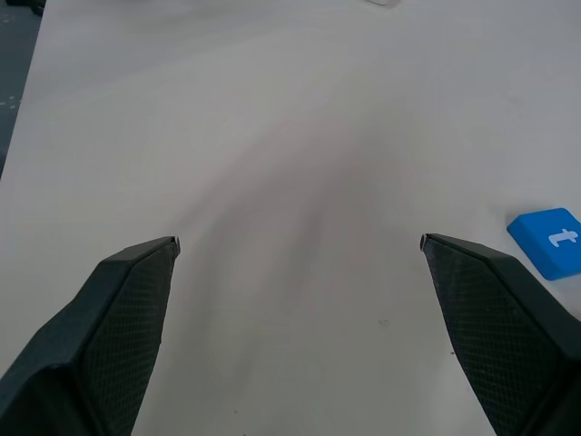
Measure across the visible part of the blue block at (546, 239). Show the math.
True size ≈ 3.3 cm
Endpoints: (541, 211), (553, 279)
Size in pixels = √((553 − 541)² + (279 − 211)²) = 69 px
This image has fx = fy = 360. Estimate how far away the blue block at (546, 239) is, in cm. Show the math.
Depth = focal length × true size ÷ size in pixels = 360 × 3.3 ÷ 69 = 17.2 cm
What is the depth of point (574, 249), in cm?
15.9
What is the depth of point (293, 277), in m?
0.140
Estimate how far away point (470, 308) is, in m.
0.078
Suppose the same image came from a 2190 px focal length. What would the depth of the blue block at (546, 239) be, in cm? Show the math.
Depth = focal length × true size ÷ size in pixels = 2190 × 3.3 ÷ 69 = 104.7 cm
